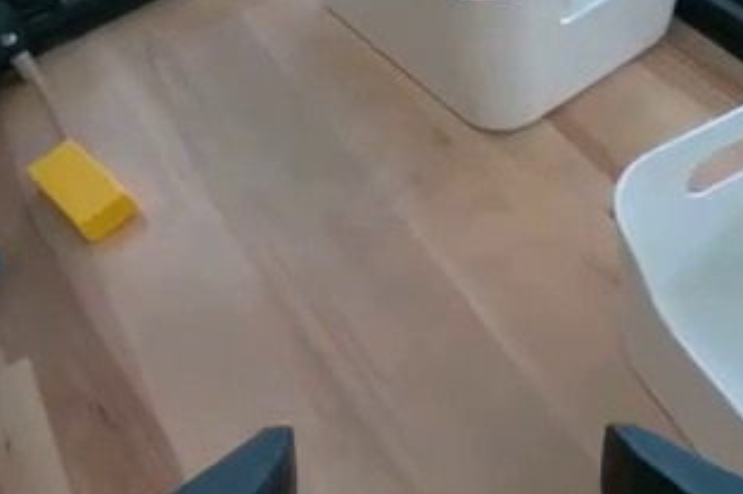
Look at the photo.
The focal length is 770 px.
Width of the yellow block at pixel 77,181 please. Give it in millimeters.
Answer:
Best guess: 30 millimeters.
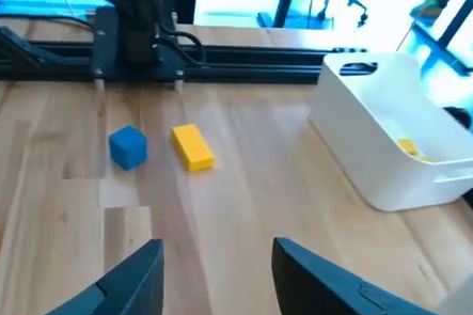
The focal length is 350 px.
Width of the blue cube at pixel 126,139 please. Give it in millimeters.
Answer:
Best guess: 37 millimeters.
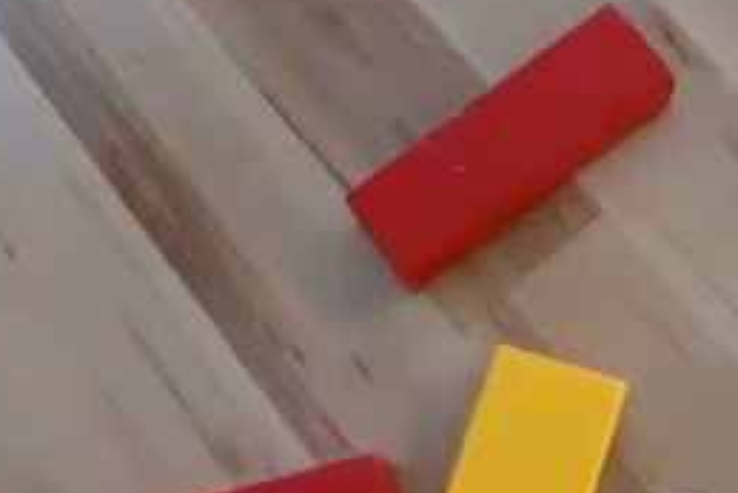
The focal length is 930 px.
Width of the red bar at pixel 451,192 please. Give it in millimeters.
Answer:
Best guess: 27 millimeters.
